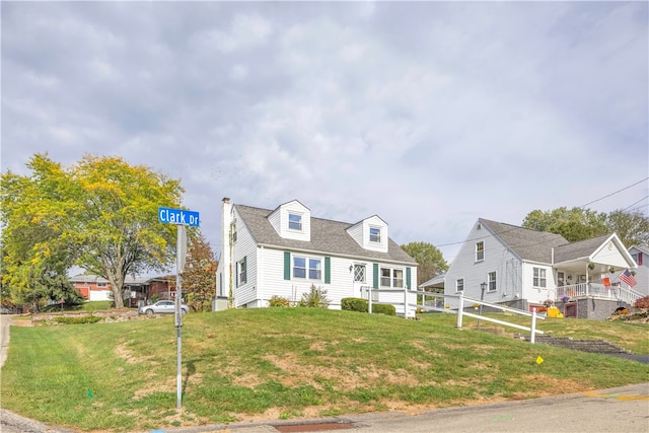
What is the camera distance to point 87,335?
18969 mm

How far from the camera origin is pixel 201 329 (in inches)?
625

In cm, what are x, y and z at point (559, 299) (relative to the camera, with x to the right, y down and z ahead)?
(1597, 566, 3597)

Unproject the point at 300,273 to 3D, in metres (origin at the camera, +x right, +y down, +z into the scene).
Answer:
(-1.24, 2.95, 27.47)

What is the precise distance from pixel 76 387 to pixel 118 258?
33315mm

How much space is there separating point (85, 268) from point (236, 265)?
18.0 metres

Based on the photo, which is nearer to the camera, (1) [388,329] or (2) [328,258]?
(1) [388,329]

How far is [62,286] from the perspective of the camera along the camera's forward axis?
1887 inches

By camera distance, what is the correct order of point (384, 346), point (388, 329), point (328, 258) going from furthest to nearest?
point (328, 258)
point (388, 329)
point (384, 346)

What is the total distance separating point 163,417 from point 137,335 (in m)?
8.62

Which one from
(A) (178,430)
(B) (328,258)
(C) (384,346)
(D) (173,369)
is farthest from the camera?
(B) (328,258)

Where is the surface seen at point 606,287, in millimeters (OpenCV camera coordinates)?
(18627, 4682, 34875)

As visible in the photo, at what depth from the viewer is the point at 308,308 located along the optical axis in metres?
20.8

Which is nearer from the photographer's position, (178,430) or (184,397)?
(178,430)

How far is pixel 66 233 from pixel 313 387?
32846 millimetres

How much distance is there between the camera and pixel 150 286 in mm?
67688

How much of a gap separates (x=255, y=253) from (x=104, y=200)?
19.2 m

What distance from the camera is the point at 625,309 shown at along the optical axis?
33.8 m

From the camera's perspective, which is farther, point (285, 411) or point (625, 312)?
point (625, 312)

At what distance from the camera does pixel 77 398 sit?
29.5 ft

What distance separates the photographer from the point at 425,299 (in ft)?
150

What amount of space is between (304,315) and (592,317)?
23.2m

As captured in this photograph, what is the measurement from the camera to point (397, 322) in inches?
731
